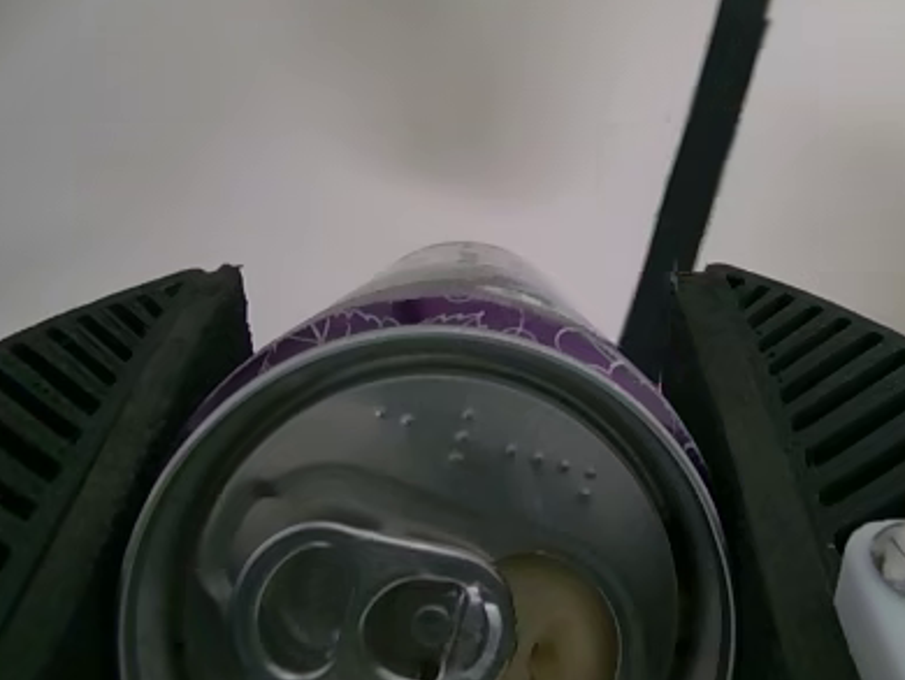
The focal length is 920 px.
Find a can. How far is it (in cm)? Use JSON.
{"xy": [425, 560], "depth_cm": 7.5}
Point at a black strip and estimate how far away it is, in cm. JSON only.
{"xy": [736, 38], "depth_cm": 32.9}
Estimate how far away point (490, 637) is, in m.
0.075
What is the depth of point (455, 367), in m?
0.084
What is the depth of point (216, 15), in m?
0.320
